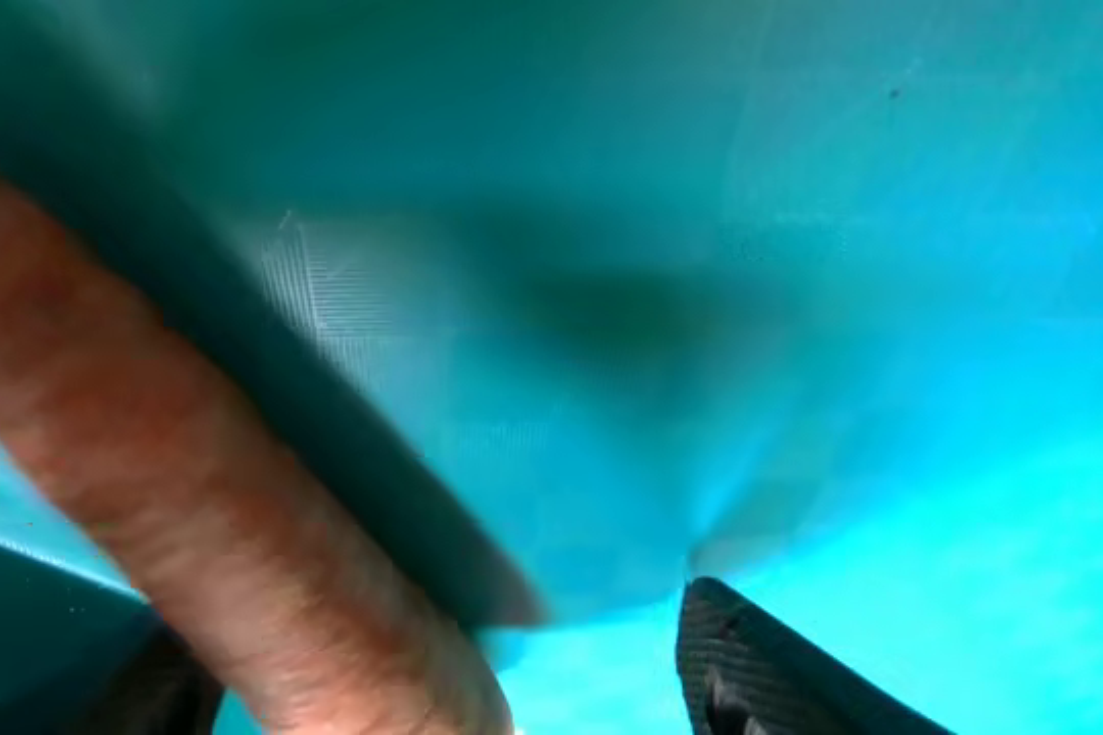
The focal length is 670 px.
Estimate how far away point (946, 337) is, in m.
0.073
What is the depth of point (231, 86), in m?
0.053
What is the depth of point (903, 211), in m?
0.063
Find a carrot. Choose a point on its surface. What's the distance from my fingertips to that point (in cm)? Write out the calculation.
Where the fingertips would meet: pixel (452, 604), depth ≈ 9.5 cm
Carrot: pixel (33, 337), depth ≈ 5.6 cm
Ahead = object depth - fingertip depth = 5.6 - 9.5 = -3.9 cm
Right of the fingertips ≈ -3.5 cm
Down from the fingertips ≈ -3.6 cm
Total distance = sqrt(ahead^2 + right^2 + down^2) = sqrt((-3.9)^2 + (-3.5)^2 + (-3.6)^2) = 6.4 cm
